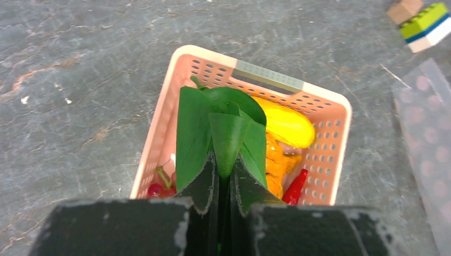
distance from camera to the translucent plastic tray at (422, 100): 0.389 m
